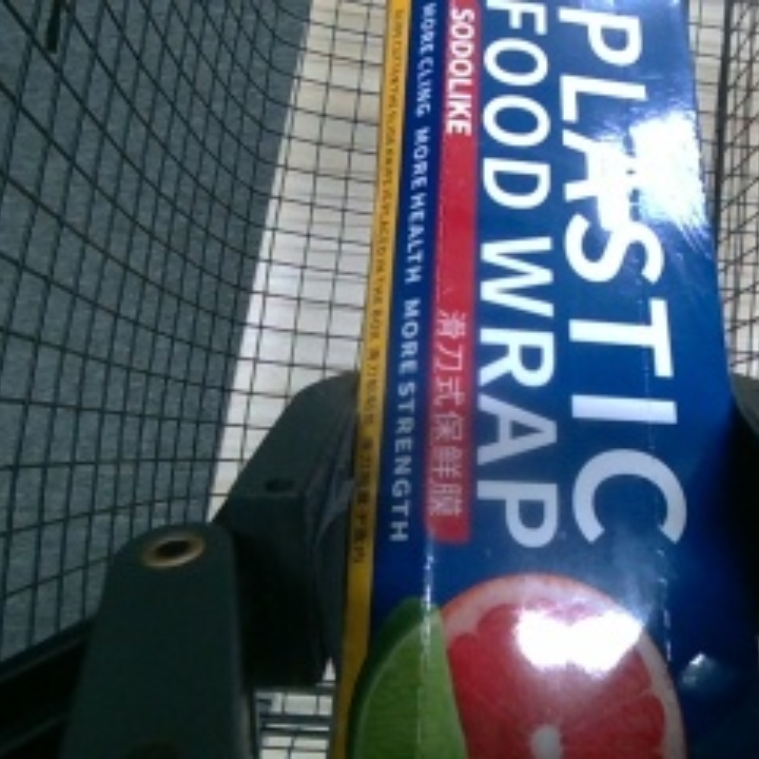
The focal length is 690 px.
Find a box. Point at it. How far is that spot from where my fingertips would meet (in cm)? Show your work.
Where the fingertips would meet: at (526, 425), depth ≈ 11.4 cm
Box: at (555, 640), depth ≈ 7.6 cm
Forward = object depth - fingertip depth = 7.6 - 11.4 = -3.8 cm
Right of the fingertips ≈ 0.0 cm
Down from the fingertips ≈ 2.2 cm
Total distance = √(forward² + right² + down²) = √((-3.8)² + 0.0² + 2.2²) = 4.4 cm
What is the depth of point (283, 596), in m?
0.073
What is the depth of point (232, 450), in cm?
29.3
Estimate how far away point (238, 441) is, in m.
0.293
